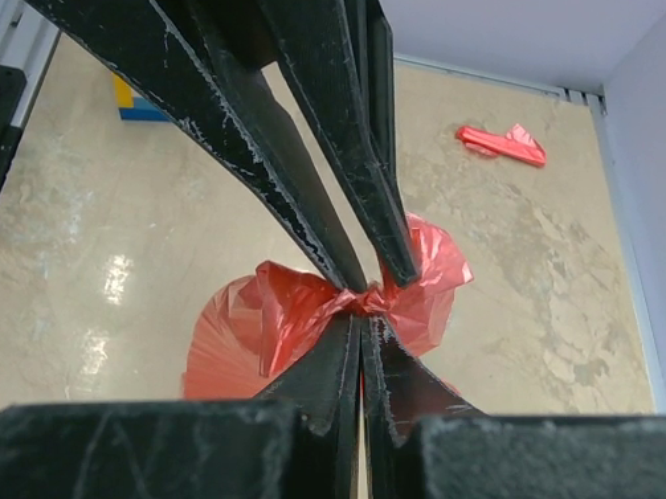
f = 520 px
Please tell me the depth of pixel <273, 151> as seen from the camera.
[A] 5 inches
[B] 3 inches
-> [A] 5 inches
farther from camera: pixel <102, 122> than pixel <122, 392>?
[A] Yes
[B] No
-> [A] Yes
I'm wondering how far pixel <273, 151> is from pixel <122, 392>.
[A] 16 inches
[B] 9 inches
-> [A] 16 inches
